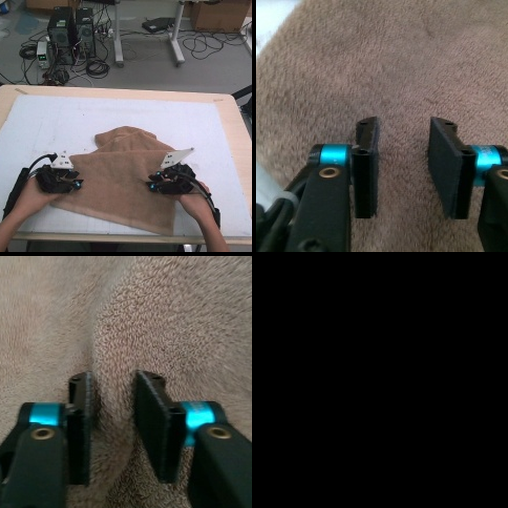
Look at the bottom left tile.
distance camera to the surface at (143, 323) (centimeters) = 13.4
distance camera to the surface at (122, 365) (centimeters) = 12.5
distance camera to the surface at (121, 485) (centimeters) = 9.8
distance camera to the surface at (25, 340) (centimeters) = 16.1
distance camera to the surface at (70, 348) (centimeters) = 15.7
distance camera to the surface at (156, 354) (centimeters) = 13.6
